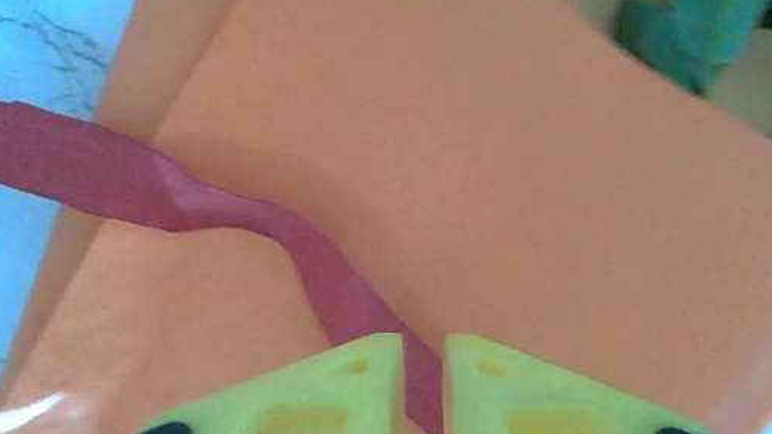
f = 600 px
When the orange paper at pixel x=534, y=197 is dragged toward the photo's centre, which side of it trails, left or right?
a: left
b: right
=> b: right
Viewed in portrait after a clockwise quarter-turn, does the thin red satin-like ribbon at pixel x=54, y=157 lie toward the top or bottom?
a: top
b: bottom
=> a: top
